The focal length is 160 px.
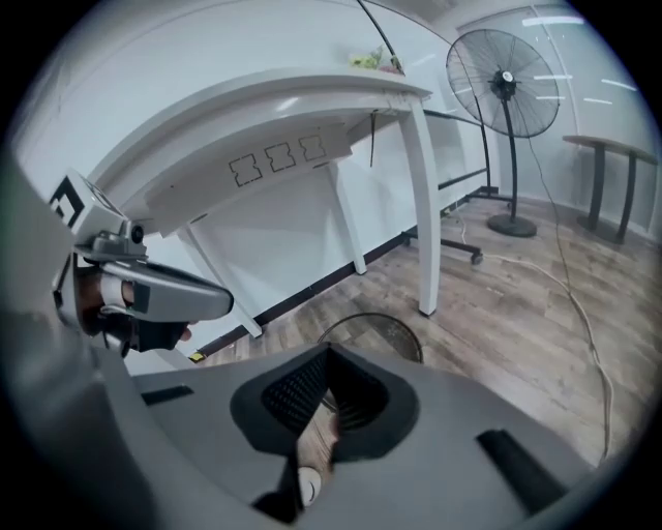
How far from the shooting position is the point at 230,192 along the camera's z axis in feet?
1.112

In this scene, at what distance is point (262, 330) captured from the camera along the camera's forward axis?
862 millimetres

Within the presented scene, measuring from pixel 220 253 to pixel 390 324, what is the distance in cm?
86.3

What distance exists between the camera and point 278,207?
0.726m

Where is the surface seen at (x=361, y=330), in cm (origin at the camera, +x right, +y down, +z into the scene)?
(12.1, 28.5, 66.3)

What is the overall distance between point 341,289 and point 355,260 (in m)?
0.199

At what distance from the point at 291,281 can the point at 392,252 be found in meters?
0.744

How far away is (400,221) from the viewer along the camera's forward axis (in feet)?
3.636

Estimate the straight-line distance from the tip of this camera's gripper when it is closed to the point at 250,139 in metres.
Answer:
0.451

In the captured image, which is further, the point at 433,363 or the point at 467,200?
the point at 467,200

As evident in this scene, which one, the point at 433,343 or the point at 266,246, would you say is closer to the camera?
the point at 433,343

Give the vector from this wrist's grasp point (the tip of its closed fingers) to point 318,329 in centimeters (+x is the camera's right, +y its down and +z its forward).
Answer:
(-7.4, 26.3, 64.4)

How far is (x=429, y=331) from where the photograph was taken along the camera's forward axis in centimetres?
53.7

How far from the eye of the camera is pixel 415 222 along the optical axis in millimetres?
1182

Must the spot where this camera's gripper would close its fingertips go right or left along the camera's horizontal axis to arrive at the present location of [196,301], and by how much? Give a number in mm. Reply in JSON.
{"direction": "left", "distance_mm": 101}

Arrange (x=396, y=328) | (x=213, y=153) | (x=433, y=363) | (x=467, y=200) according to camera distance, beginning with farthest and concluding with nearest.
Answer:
(x=467, y=200) → (x=396, y=328) → (x=433, y=363) → (x=213, y=153)

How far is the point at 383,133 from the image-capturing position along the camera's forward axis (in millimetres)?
813

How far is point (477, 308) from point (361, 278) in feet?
2.107

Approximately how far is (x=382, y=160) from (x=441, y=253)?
0.710 meters

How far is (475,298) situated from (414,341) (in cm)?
35.5

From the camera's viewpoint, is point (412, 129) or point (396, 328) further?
point (396, 328)

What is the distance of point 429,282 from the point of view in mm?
498

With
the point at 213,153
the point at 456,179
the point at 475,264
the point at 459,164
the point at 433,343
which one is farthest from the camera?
the point at 459,164

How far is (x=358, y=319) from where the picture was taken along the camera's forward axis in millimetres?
721

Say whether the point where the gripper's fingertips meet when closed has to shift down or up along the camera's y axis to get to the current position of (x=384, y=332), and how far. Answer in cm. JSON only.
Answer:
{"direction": "down", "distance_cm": 22.5}

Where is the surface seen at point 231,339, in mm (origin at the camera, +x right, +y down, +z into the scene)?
(-634, 446, 813)

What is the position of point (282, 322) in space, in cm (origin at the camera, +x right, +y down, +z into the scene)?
(-30.3, 33.1, 87.3)
